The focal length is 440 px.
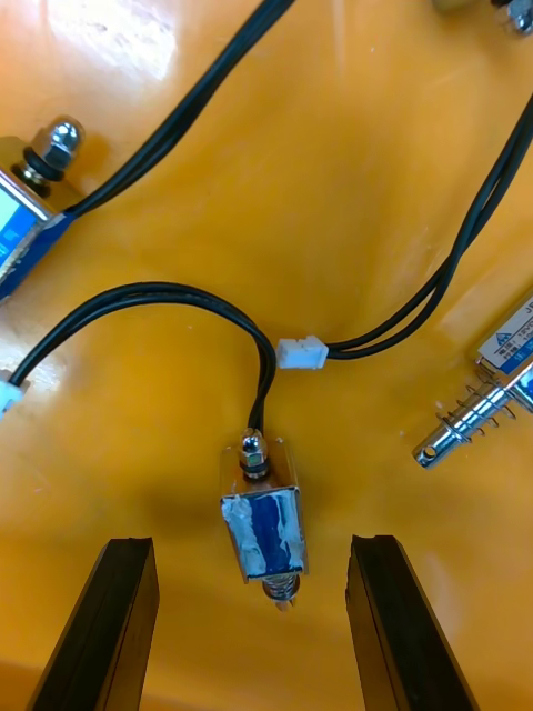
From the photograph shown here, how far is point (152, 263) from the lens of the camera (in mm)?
78

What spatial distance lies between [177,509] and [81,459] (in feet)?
0.084

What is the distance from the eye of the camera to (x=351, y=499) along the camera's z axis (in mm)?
107

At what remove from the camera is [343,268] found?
0.081 m

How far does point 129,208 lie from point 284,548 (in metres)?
0.076

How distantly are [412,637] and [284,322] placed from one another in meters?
0.060

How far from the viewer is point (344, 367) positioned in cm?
9.0

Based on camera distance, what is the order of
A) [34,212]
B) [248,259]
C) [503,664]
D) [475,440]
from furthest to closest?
[503,664] > [475,440] > [248,259] > [34,212]

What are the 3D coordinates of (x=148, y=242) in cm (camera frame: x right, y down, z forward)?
(-1.9, -1.8, 7.7)

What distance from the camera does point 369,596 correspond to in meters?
0.083

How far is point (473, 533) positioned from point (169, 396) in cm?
8.9

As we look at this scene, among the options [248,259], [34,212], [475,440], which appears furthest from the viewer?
[475,440]

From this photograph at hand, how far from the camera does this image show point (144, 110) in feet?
0.222

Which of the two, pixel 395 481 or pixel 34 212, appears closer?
pixel 34 212

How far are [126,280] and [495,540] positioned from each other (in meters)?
0.115

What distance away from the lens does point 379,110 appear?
0.070 m

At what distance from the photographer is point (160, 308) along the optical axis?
0.083m

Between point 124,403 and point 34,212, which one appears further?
point 124,403

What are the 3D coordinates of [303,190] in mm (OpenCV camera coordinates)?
(8, -26, 75)

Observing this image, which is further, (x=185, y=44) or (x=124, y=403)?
(x=124, y=403)

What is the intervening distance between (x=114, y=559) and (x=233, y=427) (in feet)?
0.121

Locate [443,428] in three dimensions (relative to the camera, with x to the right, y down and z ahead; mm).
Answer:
(39, 17, 90)

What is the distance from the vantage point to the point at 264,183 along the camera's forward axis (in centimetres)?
7.4
